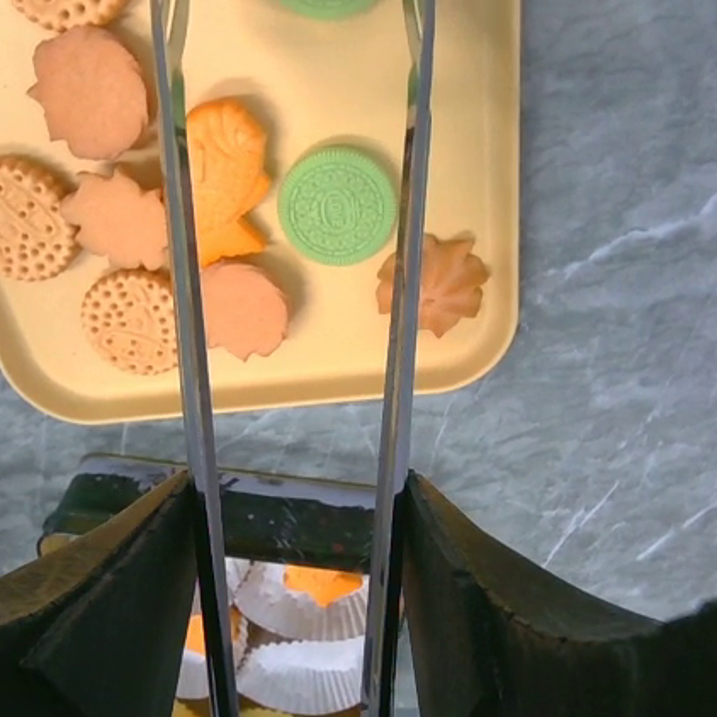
[request] If a cover slid in from the right edge of the image, would the paper cup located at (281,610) be hidden after or before the orange flower cookie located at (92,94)?
[reply] before
[request] Scanning the gripper left-to-right across the camera view, does it line up with the orange flower cookie before or after crossing where it is now?
[reply] before
[request] If this photo were turned upside down, which would then appear higher in it: the paper cup or the orange flower cookie?
[reply] the paper cup
